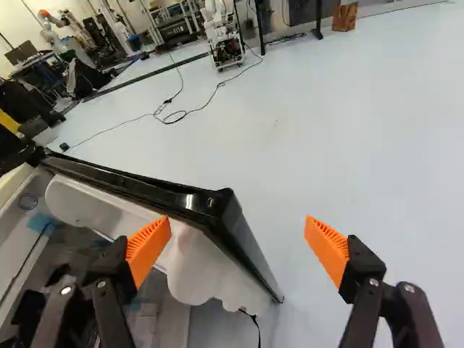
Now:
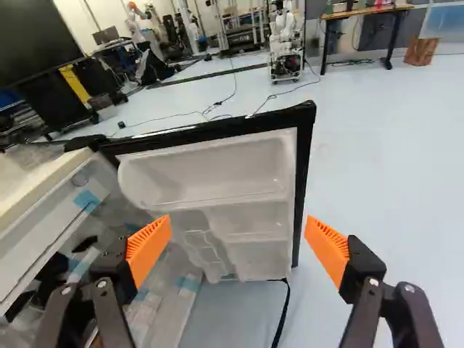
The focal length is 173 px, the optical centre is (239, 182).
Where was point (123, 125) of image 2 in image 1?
[66, 147]
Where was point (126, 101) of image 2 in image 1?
[63, 119]
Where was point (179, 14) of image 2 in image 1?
[101, 15]
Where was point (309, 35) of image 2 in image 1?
[242, 16]
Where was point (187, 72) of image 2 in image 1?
[125, 75]
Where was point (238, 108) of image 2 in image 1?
[190, 103]
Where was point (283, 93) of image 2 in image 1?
[231, 79]
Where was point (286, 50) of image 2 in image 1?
[223, 35]
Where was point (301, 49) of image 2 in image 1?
[237, 32]
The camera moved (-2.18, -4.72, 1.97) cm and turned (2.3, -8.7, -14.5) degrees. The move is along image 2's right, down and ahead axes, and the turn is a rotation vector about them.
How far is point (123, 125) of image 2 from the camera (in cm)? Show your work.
Match in image 1: (66, 147)
Lens distortion: too large to triangulate
Depth ~ 278.5 cm
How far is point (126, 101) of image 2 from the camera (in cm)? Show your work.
Match in image 1: (63, 119)
Lens distortion: too large to triangulate
Depth ~ 387.1 cm
